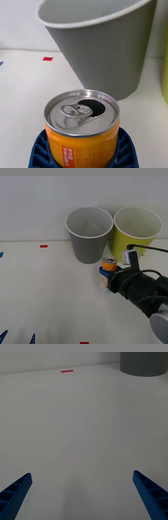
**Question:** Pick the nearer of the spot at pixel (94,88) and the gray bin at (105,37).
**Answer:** gray bin at (105,37)

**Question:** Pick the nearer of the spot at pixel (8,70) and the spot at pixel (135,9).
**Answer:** spot at pixel (135,9)

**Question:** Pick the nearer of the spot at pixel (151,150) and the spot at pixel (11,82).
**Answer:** spot at pixel (151,150)

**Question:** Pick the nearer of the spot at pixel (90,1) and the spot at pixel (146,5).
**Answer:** spot at pixel (146,5)

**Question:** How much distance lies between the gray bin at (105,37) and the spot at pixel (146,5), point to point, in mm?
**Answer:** 60

